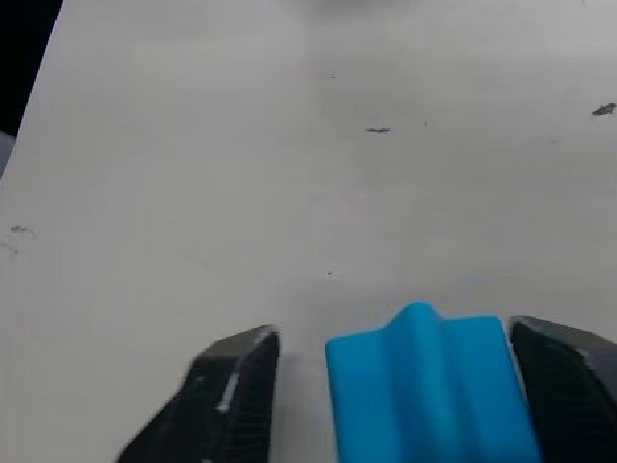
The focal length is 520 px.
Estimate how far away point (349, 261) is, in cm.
12.1
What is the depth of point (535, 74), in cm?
14.7
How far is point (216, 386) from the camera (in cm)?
7.7
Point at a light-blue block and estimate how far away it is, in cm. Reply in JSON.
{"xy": [432, 422], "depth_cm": 7.8}
